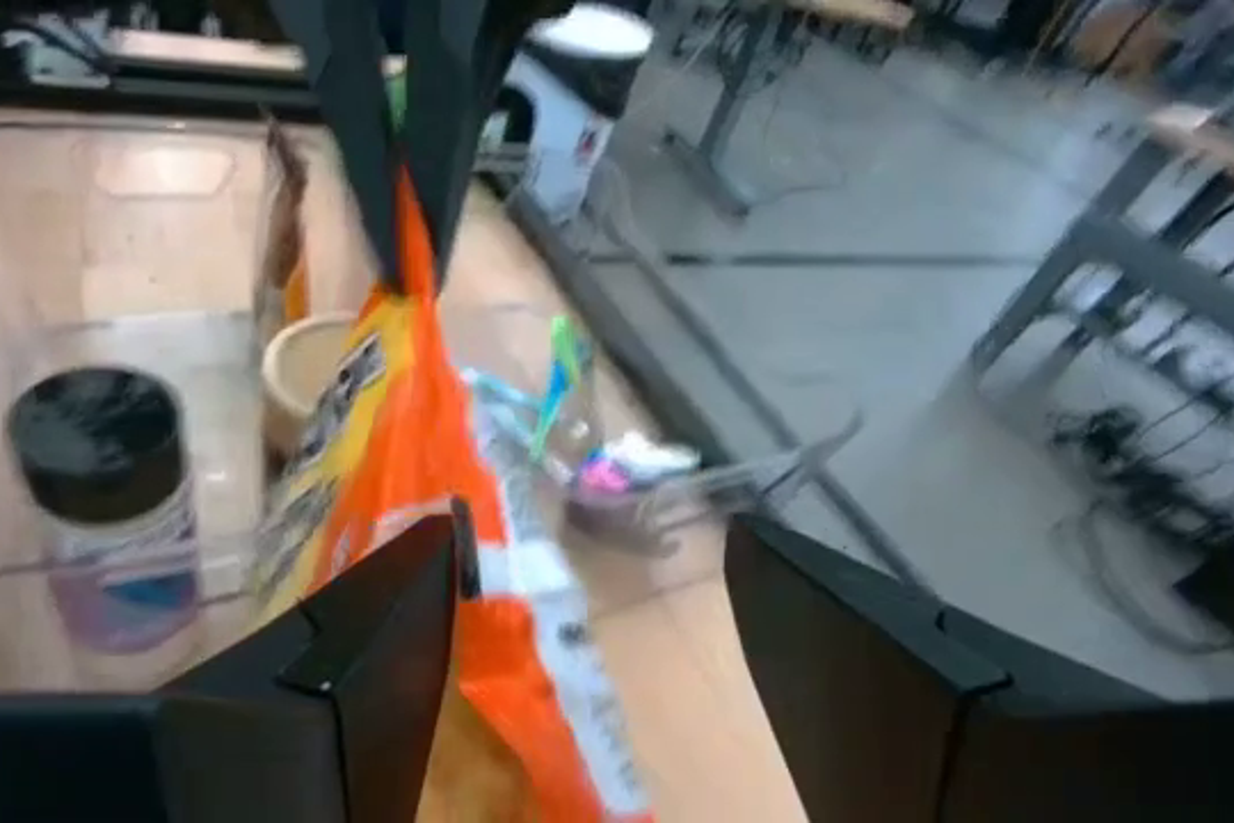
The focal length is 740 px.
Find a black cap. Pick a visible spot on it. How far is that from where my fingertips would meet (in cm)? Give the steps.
Where the fingertips would meet: pixel (590, 541), depth ≈ 10.9 cm
Black cap: pixel (94, 419), depth ≈ 20.5 cm
Ahead = object depth - fingertip depth = 20.5 - 10.9 = 9.6 cm
Right of the fingertips ≈ -12.9 cm
Down from the fingertips ≈ -1.7 cm
Distance = sqrt(ahead^2 + right^2 + down^2) = sqrt(9.6^2 + (-12.9)^2 + (-1.7)^2) = 16.2 cm
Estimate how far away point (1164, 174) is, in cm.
204.2
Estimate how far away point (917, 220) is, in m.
3.262
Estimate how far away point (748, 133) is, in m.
3.554
